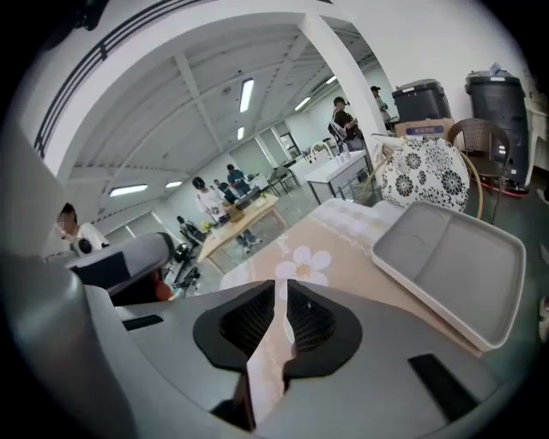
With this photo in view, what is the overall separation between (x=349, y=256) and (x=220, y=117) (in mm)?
3815

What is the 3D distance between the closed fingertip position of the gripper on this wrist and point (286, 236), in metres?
0.40

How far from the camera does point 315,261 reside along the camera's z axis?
0.34 metres

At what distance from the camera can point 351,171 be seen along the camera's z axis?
1.24m

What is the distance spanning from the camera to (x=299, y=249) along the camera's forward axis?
0.41 metres

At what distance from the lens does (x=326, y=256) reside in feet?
1.08

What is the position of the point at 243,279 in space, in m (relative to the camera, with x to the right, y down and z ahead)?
(-0.131, 0.224, 0.427)

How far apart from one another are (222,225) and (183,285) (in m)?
2.04

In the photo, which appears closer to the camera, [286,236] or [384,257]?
[384,257]

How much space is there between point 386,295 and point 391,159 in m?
0.62

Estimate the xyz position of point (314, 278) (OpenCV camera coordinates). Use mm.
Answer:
(85, 151, 297)

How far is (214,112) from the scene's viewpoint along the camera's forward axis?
220.5cm

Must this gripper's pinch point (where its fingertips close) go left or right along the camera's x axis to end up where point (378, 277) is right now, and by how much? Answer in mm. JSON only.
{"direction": "right", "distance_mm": 207}

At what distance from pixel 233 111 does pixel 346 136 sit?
2788 mm

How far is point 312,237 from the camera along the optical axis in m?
0.42

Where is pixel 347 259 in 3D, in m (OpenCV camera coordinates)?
(0.165, 0.102, 0.286)

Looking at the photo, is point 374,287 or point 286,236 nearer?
point 374,287

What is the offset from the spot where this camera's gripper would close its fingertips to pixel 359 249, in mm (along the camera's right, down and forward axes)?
(205, 28, 179)

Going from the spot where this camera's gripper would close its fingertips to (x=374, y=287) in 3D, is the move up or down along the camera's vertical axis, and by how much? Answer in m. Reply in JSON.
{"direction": "down", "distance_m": 0.084}

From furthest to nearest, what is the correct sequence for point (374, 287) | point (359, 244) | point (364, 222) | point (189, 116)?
point (189, 116) > point (364, 222) > point (359, 244) > point (374, 287)

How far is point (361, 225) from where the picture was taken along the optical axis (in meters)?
0.34

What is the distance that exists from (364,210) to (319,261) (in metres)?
0.23

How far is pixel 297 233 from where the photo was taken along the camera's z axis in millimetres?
480

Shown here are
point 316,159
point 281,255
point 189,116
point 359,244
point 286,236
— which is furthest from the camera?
point 316,159

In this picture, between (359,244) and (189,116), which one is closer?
(359,244)

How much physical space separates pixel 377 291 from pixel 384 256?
72 mm

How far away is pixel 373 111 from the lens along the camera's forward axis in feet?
3.23
